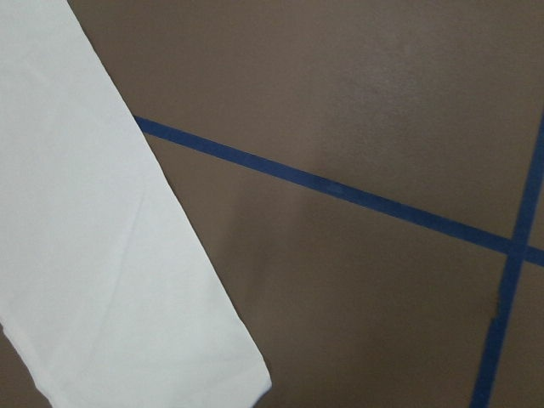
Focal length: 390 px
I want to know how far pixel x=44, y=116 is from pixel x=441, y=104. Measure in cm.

Measured point to point, pixel x=44, y=116 and pixel x=441, y=104 are 29 cm apart.

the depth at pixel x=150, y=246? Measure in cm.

The camera sees pixel x=150, y=246 at a depth of 27 cm.

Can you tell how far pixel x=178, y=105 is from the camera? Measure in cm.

The range from the camera to pixel x=178, y=105 is 29 cm.

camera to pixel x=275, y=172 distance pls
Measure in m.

In this image, the depth of pixel x=275, y=172 is roughly 0.27 m.

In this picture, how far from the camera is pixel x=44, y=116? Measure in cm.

Pixel x=44, y=116 appears at a camera distance of 29 cm.

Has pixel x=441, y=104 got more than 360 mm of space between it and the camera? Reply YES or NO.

NO.

